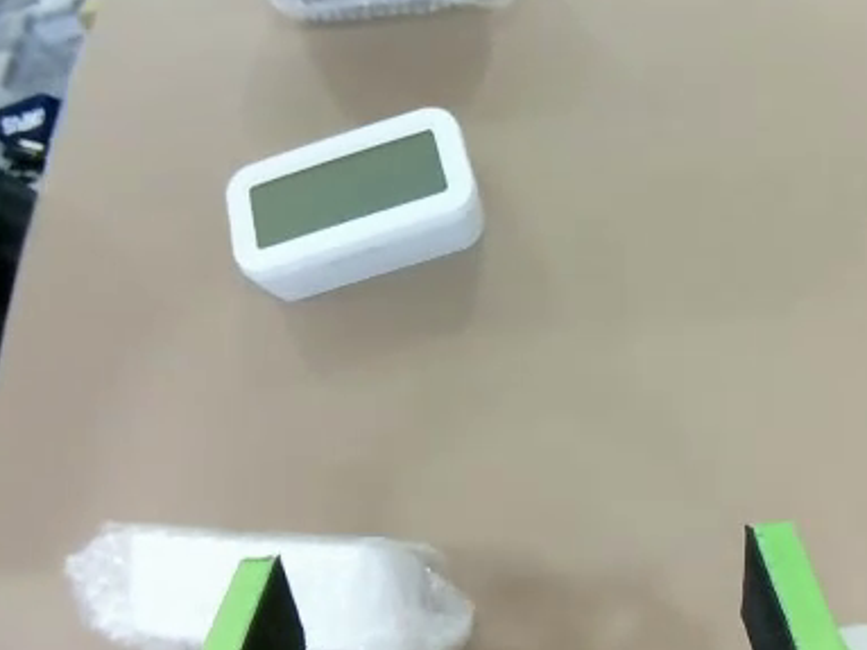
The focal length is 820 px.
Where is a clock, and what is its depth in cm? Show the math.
Pixel: (356, 204)
Edges: (232, 242), (472, 169)
Size in the image = √((472 − 232)² + (242 − 169)²) = 251 px
Physical size ≈ 13.8 cm
Distance from the camera = focal length × physical size ÷ size in the image = 820 × 13.8 ÷ 251 = 45.1 cm
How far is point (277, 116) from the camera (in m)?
0.51
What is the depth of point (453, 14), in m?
0.52
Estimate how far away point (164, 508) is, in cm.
44.1
